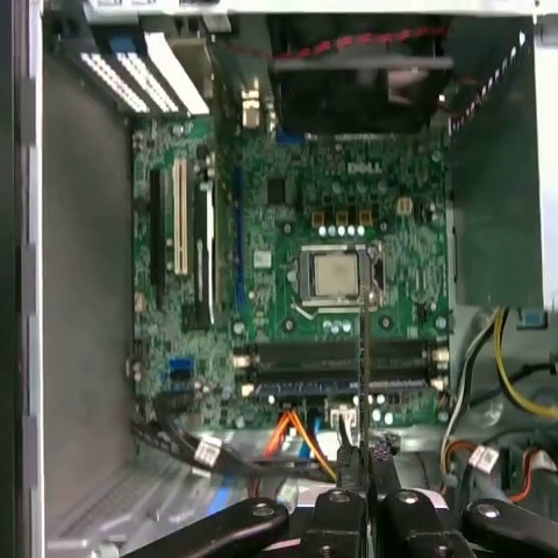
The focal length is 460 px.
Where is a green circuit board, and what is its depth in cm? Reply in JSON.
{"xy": [320, 206], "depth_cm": 36.2}
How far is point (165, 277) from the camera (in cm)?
35.4
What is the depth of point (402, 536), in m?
0.091
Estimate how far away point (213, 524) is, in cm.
9.4
